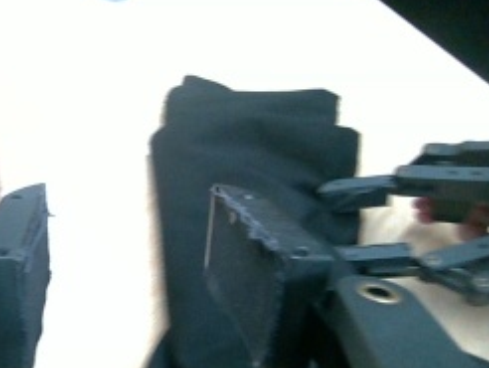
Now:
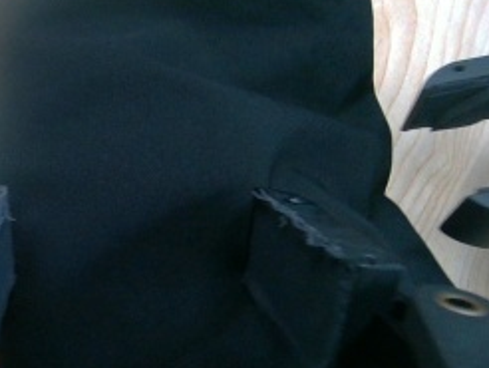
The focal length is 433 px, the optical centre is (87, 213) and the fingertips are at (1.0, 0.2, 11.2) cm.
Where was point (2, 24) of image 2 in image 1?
[168, 141]
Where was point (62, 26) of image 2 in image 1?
[198, 146]
